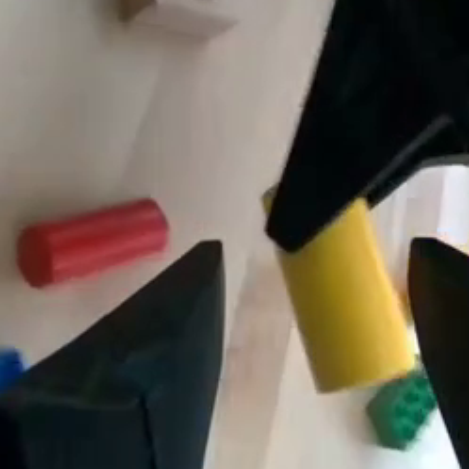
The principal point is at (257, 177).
What translation vector, in cm, points from the camera to the red cylinder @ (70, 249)? Axes: x right, y up, z backward.
(-7.6, -3.0, -25.3)
